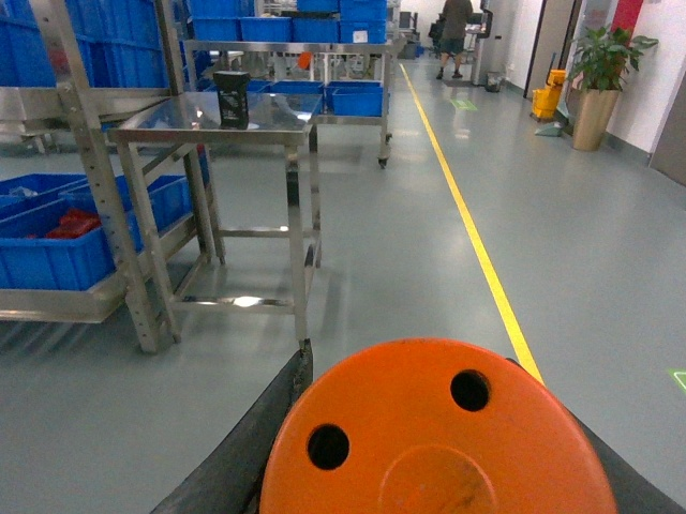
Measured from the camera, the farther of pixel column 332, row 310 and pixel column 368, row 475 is pixel column 332, row 310.
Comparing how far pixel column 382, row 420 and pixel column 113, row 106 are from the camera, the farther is pixel column 113, row 106.
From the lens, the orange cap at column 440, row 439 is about 2.8 inches away.
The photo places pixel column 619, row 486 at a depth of 2.5 inches.
